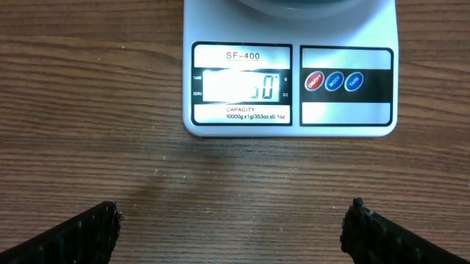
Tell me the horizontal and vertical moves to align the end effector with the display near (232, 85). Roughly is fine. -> 0.00 m left, 0.03 m up.
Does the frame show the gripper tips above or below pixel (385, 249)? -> Above.
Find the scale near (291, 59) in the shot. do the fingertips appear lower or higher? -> Lower.
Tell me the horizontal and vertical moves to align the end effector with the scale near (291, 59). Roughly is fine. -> 0.04 m right, 0.05 m up.
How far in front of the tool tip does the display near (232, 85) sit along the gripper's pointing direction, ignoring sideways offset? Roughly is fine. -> 0.09 m.
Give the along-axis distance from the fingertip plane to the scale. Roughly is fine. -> 0.10 m.
